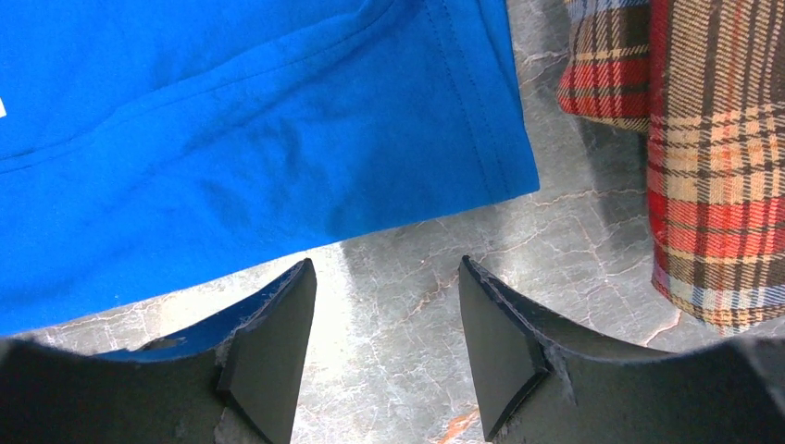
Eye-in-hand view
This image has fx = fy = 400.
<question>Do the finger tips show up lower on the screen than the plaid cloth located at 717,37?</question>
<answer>Yes.</answer>
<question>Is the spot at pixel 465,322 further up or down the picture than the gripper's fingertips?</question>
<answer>The spot at pixel 465,322 is further down in the picture.</answer>
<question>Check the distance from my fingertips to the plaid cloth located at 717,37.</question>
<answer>Something like 0.114 m.</answer>
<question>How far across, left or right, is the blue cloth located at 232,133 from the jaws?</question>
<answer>Probably 0.065 m left.</answer>
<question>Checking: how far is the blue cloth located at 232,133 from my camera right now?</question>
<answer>Maybe 0.169 m.</answer>
